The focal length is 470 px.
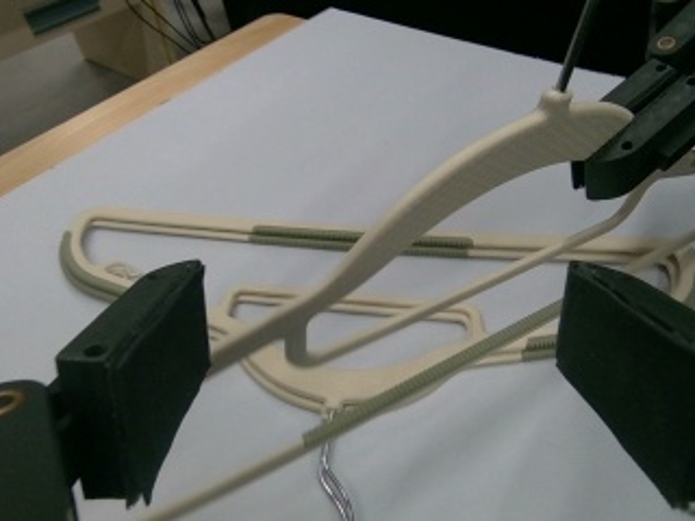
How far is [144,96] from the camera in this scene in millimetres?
506

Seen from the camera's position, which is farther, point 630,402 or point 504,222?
point 504,222

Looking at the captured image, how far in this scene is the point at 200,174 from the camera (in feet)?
1.255

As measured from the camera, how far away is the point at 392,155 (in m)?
0.392

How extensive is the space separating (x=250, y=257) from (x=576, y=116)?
9.17 inches

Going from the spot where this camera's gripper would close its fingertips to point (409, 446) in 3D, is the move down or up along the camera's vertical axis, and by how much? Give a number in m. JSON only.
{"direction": "down", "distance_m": 0.085}

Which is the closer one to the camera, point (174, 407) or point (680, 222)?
point (174, 407)

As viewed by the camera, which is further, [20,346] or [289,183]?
[289,183]

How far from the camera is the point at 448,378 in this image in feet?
0.844

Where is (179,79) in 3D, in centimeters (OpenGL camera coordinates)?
(-19.2, 20.7, -53.0)

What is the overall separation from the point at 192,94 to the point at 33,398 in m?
0.462

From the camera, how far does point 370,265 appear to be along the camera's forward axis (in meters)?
0.132

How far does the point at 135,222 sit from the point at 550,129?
29.8 cm

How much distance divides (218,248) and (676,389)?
0.295 meters

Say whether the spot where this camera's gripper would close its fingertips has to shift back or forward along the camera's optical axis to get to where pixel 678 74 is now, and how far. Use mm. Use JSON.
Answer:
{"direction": "forward", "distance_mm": 45}

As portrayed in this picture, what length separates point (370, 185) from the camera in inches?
14.46

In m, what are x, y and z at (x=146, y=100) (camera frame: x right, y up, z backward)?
(-0.218, 0.173, -0.502)

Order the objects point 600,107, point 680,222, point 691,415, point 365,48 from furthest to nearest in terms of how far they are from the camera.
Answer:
1. point 365,48
2. point 680,222
3. point 600,107
4. point 691,415

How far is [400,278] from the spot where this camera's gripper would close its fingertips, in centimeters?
19.4

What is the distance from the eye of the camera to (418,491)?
22.0cm

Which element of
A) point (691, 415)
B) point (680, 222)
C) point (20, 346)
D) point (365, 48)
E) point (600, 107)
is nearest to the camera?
point (691, 415)

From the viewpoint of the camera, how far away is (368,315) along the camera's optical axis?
28.6 centimetres

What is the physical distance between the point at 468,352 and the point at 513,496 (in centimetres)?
7.3

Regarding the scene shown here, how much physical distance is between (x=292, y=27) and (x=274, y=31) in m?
0.025

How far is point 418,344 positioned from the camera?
0.894 ft

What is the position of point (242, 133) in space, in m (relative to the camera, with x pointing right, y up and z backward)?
(-0.095, 0.114, -0.420)

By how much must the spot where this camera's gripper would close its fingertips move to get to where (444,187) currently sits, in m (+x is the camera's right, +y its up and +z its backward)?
(0.019, 0.026, -0.010)
